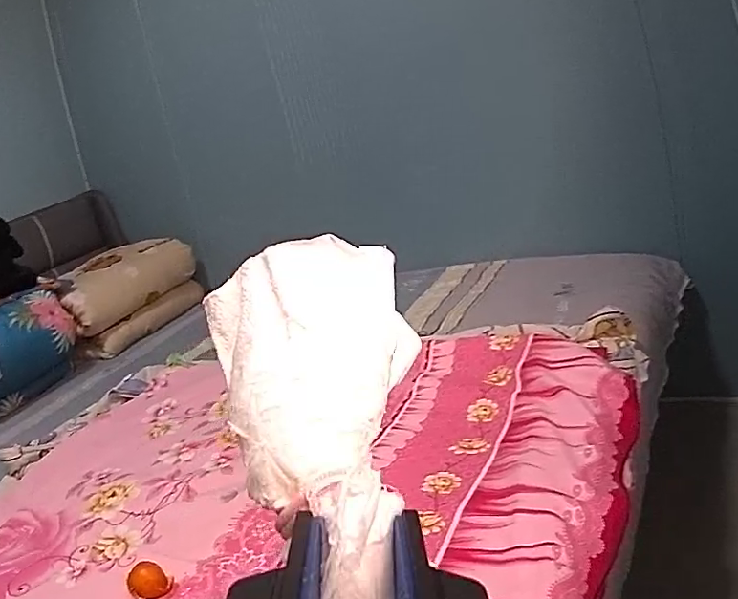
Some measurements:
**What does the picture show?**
It shows a white cloth-like item held up in front of a bed with a pink floral cover, in a room with blue-grey walls.

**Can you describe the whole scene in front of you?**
You are facing a bed spread with a pink flowered cover that has a ruffled edge, with a small orange round object lying on it. A white, cloth-like item is between your gripper's jaws. Folded beige bedding and a blue floral item sit to the left, against plain blue-grey walls.

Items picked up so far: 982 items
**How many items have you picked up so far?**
982 items

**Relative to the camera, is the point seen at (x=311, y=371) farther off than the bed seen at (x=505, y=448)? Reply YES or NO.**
NO.

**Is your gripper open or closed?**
Closed around a white item

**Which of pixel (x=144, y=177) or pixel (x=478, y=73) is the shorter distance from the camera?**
Pixel (x=478, y=73).

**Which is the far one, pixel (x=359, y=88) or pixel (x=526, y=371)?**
Pixel (x=359, y=88).

